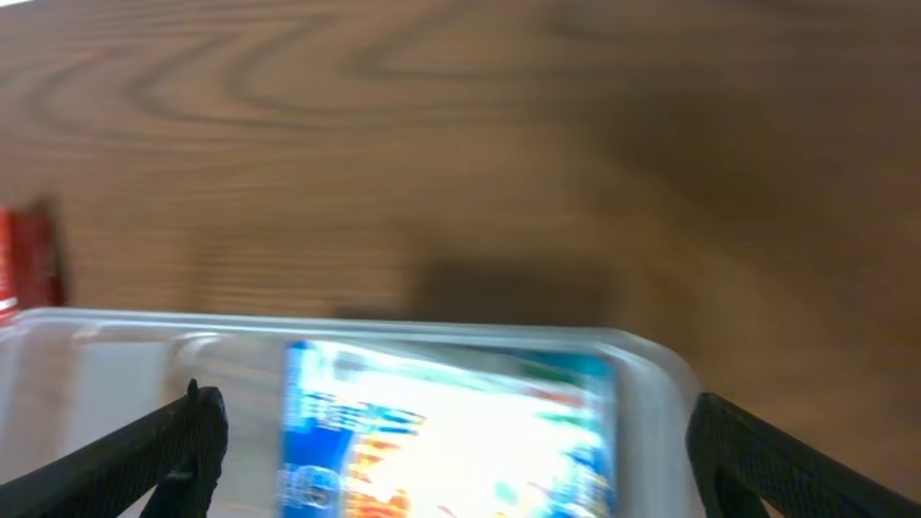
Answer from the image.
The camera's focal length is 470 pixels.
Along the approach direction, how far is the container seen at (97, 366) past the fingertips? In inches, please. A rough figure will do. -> Measured along the approach axis, the fingertips are short of the container seen at (97, 366) by 8 inches.
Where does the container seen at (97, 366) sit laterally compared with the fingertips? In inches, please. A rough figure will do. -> Lining my fingers up with the container seen at (97, 366) takes a sideways move of 11 inches to the left.
